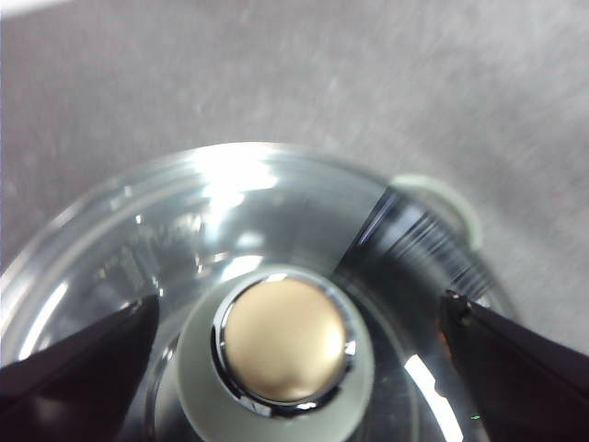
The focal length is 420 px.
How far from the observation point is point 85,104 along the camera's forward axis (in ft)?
1.372

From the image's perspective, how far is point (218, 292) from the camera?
0.156 m

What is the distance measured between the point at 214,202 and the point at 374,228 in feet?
0.305

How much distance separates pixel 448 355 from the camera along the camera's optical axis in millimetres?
226

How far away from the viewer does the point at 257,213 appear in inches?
9.62

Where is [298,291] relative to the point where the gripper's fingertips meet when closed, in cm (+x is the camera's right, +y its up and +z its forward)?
(-0.1, 0.3, 1.2)

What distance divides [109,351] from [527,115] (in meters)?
0.530

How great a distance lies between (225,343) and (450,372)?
0.145 m

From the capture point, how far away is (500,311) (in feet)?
0.710

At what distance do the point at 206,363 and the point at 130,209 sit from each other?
0.342 feet

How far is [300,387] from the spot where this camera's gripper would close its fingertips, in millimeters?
24

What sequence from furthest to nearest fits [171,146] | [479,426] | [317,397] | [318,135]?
[318,135]
[171,146]
[479,426]
[317,397]

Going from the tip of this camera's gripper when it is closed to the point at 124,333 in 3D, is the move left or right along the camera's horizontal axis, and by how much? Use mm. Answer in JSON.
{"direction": "left", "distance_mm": 45}

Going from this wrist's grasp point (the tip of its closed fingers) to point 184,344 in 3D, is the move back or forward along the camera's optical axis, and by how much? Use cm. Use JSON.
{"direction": "forward", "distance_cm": 2.1}

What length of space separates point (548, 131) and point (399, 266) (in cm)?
36.1

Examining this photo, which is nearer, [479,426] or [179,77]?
[479,426]

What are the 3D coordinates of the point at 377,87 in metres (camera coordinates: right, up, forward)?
(0.090, 0.156, 0.490)

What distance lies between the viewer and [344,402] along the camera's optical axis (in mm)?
149

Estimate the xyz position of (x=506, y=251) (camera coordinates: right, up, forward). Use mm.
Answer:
(193, -29, 395)

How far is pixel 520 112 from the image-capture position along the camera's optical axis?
49.8 centimetres

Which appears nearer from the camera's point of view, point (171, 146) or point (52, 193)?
point (52, 193)

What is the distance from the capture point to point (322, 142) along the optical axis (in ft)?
1.417

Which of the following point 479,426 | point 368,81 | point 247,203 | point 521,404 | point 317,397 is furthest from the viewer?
point 368,81

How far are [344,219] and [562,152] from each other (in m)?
0.362

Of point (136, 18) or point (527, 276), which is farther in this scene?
point (136, 18)

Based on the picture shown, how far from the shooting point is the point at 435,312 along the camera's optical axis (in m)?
0.231

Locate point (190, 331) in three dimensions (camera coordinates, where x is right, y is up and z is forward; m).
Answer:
(-0.041, -0.041, 0.155)
